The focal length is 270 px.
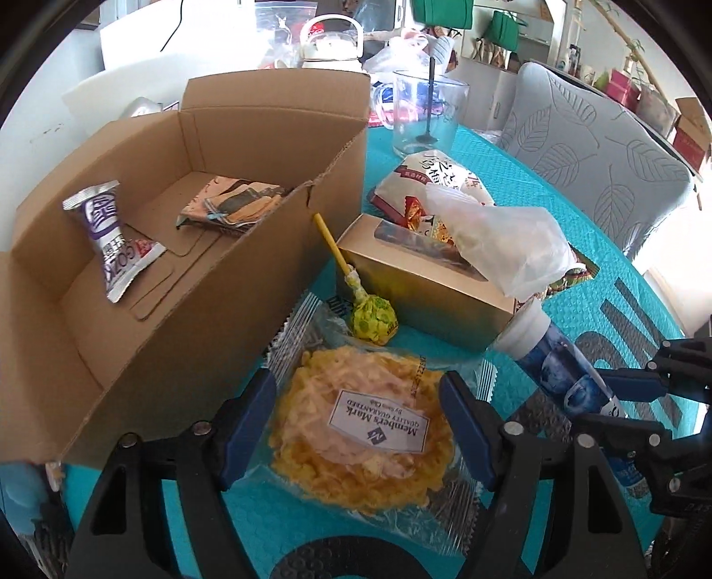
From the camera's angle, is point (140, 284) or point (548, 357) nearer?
point (548, 357)

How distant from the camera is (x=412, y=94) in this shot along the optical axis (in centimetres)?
21.7

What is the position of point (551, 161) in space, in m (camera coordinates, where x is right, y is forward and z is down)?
(0.402, 0.394, -0.286)

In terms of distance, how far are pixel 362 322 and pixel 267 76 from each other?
210mm

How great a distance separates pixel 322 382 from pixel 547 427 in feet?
0.459

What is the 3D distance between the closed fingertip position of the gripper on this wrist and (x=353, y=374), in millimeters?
13

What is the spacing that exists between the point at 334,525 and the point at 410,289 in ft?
0.420

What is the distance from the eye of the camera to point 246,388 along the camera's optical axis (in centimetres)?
9.4

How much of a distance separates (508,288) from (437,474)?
0.085 metres

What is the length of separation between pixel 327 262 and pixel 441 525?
0.588 ft

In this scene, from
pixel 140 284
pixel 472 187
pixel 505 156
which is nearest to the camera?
pixel 140 284

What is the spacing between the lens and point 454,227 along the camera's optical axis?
124mm

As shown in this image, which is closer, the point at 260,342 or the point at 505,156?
the point at 260,342

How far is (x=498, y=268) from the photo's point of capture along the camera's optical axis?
0.105m

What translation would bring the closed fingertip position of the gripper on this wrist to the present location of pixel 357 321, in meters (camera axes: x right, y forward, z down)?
(0.002, 0.012, -0.024)

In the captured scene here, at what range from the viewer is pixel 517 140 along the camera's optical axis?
0.440 metres

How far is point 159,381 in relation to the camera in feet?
0.244

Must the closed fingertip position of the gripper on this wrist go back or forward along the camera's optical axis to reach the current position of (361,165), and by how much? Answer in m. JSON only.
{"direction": "forward", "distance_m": 0.037}

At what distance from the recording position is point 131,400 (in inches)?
2.46

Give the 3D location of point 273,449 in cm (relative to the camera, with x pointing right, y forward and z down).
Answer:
(-3.6, 10.4, 6.5)

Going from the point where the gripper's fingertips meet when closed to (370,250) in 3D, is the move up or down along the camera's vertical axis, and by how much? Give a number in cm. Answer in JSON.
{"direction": "up", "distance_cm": 6.1}

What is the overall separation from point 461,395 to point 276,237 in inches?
3.77

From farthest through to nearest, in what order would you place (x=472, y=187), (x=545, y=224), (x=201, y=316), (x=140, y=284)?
(x=472, y=187), (x=140, y=284), (x=545, y=224), (x=201, y=316)

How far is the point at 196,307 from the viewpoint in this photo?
0.079 meters

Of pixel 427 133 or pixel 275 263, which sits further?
pixel 427 133

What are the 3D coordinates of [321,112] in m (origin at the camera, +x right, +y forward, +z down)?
(-0.024, 0.161, -0.136)

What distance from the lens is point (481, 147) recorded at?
13.28 inches
